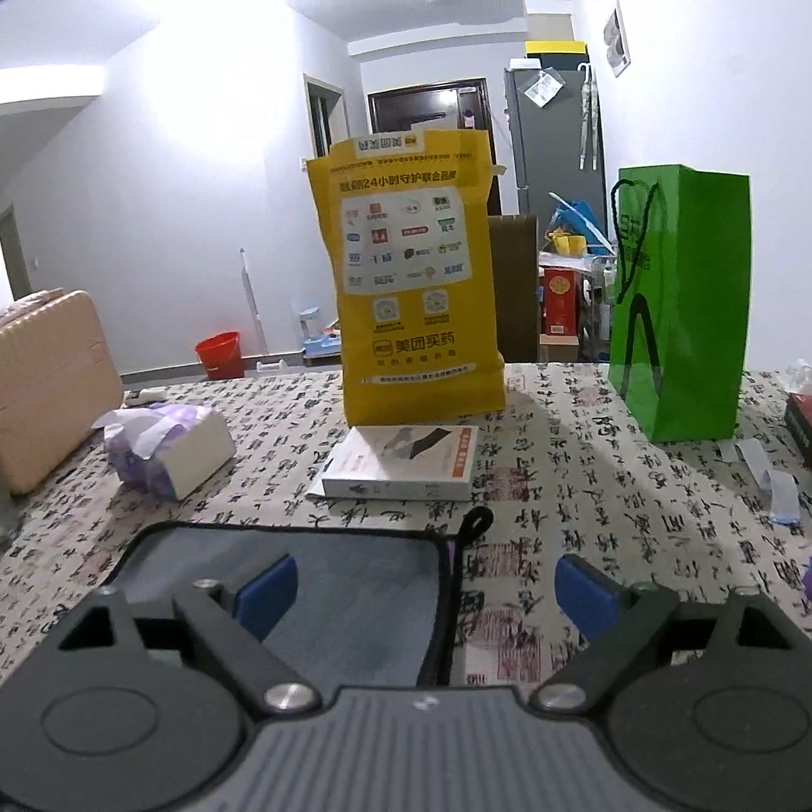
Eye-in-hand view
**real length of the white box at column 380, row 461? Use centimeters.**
13.2 centimeters

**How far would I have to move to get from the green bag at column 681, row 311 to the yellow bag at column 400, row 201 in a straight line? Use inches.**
10.4 inches

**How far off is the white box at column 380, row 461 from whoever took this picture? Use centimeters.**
41.4 centimeters

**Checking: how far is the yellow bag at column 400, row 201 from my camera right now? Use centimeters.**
35.9 centimeters

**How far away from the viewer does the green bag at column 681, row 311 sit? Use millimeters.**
354 millimeters

